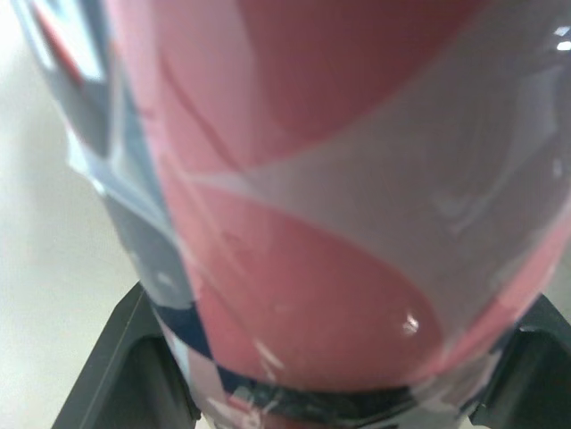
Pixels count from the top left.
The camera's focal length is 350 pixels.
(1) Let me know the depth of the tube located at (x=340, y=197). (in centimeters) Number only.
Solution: 4.4
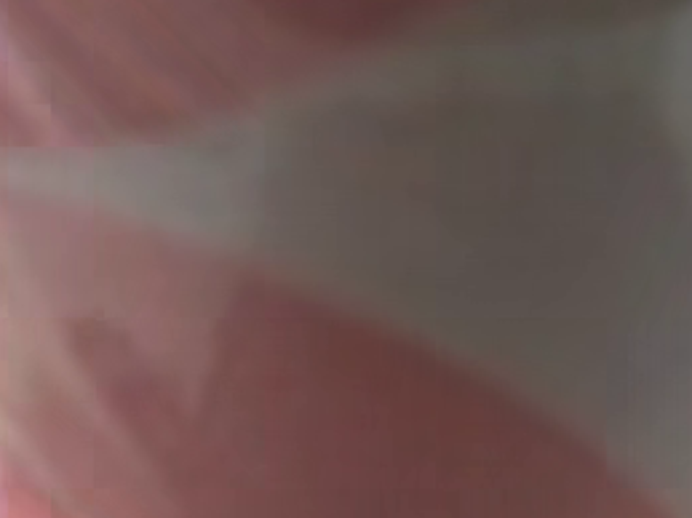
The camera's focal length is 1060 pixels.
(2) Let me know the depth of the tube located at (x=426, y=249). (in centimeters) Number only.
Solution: 4.3
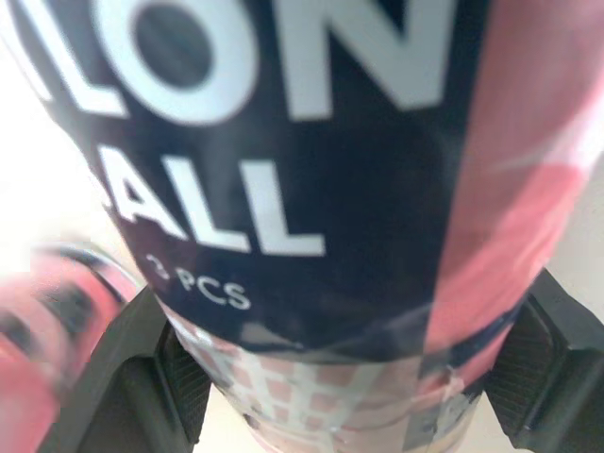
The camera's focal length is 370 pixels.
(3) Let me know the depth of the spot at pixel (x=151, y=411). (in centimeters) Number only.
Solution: 6.0
